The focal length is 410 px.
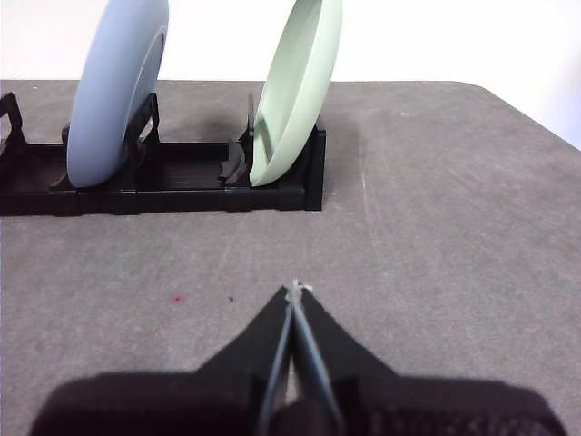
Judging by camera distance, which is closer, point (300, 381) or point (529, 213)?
point (300, 381)

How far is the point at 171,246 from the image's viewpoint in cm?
33.3

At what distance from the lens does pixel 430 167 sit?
0.468 meters

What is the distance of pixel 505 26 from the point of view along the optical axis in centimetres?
71.4

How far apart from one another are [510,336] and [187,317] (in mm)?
213

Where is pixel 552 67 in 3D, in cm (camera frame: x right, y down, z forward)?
(47.0, -27.5, 75.7)

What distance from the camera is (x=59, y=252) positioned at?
32.1cm

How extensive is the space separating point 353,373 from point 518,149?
52.4 cm

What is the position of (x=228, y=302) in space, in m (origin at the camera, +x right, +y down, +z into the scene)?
(-0.048, 0.060, 0.285)

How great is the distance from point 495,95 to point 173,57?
55.1 cm

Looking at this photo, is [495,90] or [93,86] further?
[495,90]

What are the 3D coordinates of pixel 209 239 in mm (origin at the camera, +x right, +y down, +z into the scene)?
(-74, 19, 344)

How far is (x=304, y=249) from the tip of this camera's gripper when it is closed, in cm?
20.4

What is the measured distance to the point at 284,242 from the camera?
0.344 meters

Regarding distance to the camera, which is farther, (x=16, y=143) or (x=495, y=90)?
(x=495, y=90)

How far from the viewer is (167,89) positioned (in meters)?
0.666

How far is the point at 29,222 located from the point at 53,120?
251mm

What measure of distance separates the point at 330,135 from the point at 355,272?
10.54 inches

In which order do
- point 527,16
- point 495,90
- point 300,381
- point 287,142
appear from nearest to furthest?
point 300,381 < point 287,142 < point 527,16 < point 495,90

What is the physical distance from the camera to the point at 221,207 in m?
0.379

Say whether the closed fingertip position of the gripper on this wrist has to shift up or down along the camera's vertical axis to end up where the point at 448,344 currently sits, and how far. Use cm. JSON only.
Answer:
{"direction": "down", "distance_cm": 5.6}

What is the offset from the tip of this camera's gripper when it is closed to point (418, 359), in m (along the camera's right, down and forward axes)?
(0.074, 0.061, 0.118)

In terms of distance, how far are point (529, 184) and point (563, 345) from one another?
0.733 ft

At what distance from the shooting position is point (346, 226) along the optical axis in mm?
366

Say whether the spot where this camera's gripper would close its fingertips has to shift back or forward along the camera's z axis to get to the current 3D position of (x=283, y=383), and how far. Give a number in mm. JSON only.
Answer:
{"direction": "back", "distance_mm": 29}

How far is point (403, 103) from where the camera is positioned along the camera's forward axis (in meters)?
0.655

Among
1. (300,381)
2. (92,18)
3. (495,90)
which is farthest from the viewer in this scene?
(495,90)
